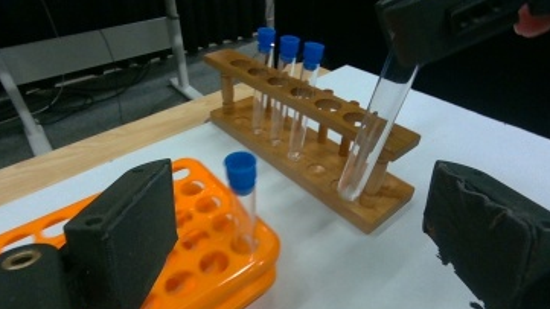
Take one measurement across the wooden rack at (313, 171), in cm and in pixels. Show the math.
Actual size ≈ 9.0 cm
Edges: (284, 172), (327, 90)
Size in the image = sqrt((327 - 284)^2 + (172 - 90)^2) = 93 px
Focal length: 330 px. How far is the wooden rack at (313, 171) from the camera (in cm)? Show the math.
Depth = focal length * actual size / size in the image = 330 * 9.0 / 93 = 31.9 cm
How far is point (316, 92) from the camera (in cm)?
29.3
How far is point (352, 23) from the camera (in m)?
1.15
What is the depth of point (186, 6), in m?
2.09
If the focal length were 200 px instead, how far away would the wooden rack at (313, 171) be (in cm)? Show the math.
Depth = focal length * actual size / size in the image = 200 * 9.0 / 93 = 19.4 cm
